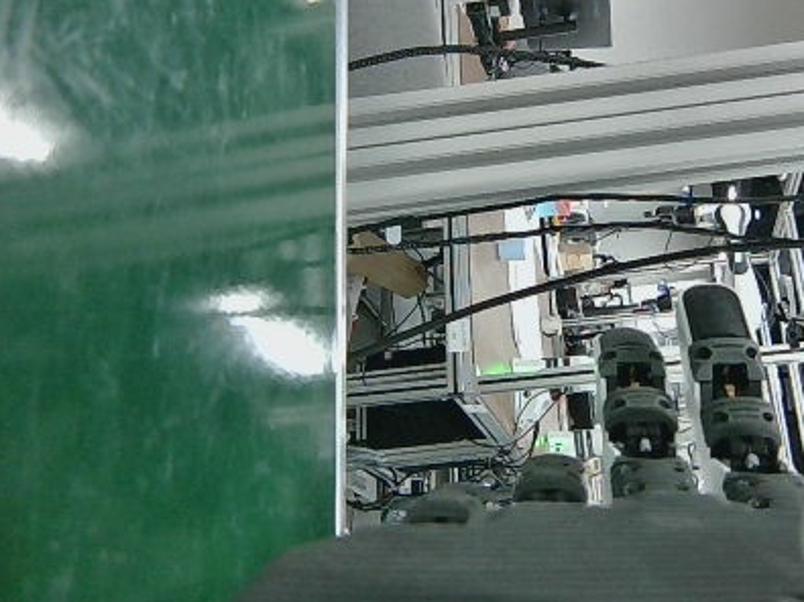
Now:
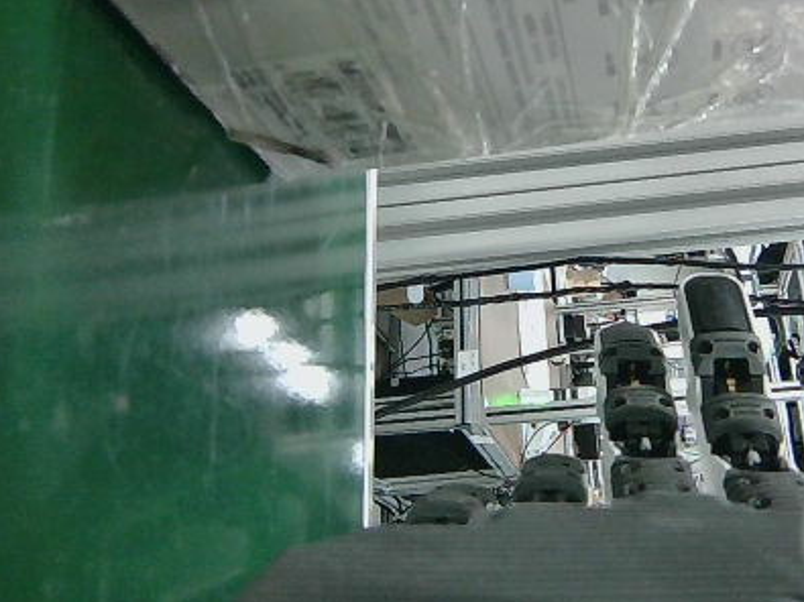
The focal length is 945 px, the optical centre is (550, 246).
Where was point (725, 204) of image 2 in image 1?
[711, 138]
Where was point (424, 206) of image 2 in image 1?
[403, 145]
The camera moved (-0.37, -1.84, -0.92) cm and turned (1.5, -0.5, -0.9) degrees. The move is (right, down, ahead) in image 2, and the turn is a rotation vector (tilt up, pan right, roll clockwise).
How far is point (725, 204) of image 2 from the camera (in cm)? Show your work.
Match in image 1: (711, 138)
Lens distortion: small
With the camera's turn undone = (711, 138) rotated by (-1.5, 0.5, 0.9) degrees = (721, 165)
Shift in y = 165 - 204 = -39 px
Pixels from centre = 165 - 246 = -81 px
Depth = (focal length * move down - pixels from centre * move ahead) / shift = (945 * (-1.84) - (-81) * (-0.92)) / (-39) = (-1738.8 - 74.52) / (-39) = -1813.32 / (-39) = 46.5 cm
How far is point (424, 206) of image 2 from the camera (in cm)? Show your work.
Match in image 1: (403, 145)
Lens distortion: small
With the camera's turn undone = (403, 145) rotated by (-1.5, 0.5, 0.9) degrees = (413, 168)
Shift in y = 168 - 206 = -38 px
Pixels from centre = 168 - 246 = -78 px
Depth = (focal length * move down - pixels from centre * move ahead) / shift = (945 * (-1.84) - (-78) * (-0.92)) / (-38) = (-1738.8 - 71.76) / (-38) = -1810.56 / (-38) = 47.6 cm
